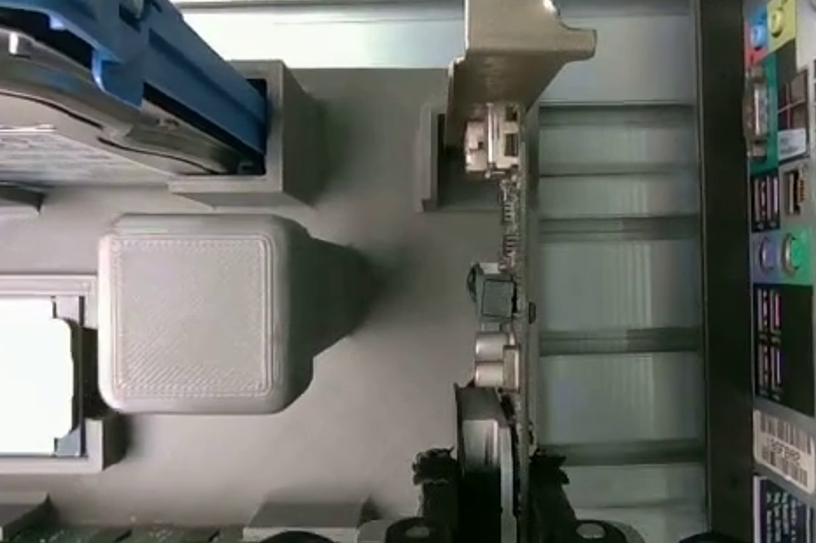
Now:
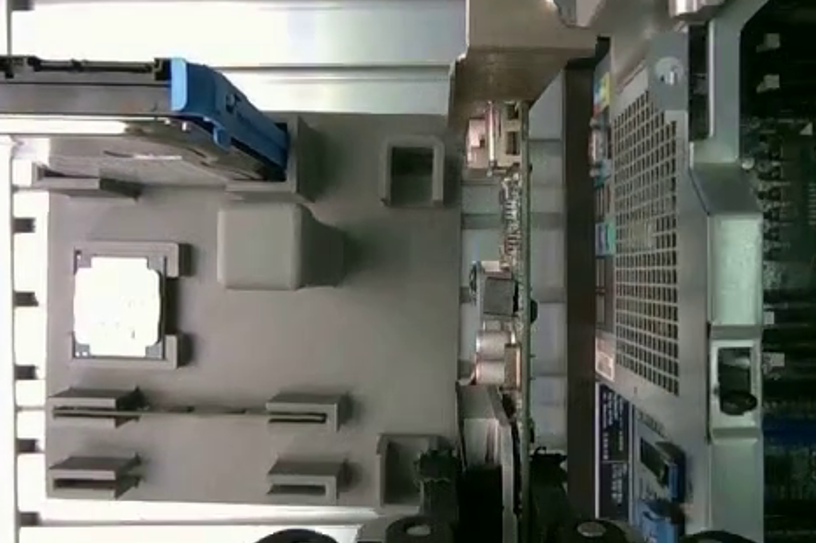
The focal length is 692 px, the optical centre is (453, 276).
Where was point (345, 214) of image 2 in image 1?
[363, 225]
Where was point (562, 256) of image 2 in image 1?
[692, 282]
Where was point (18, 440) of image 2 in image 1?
out of view
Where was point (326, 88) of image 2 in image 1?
[326, 32]
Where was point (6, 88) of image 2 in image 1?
out of view
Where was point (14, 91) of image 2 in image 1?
out of view
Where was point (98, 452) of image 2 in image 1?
out of view
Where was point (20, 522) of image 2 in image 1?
out of view
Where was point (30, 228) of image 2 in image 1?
out of view
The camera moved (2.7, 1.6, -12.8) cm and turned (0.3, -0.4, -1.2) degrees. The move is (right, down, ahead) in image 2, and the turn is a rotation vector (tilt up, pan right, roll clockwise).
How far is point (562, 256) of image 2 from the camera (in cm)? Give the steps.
Same point in image 1: (692, 282)
Lens distortion: small
Corrected for the turn = (692, 282) rotated by (-0.3, 0.4, 1.2) degrees = (697, 291)
Shift in x = 697 − 562 = 135 px
Pixels from centre = 697 − 453 = 244 px
Depth = (focal length × move right − pixels from centre × move ahead) ÷ shift = (692 × 2.7 − 244 × (-12.8)) ÷ 135 = (1868.4 − (-3123.2)) ÷ 135 = 4991.6 ÷ 135 = 37.0 cm
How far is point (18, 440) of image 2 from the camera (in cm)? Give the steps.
Same point in image 1: out of view, so can't triangulate
Depth by eye ≈ 37.4 cm
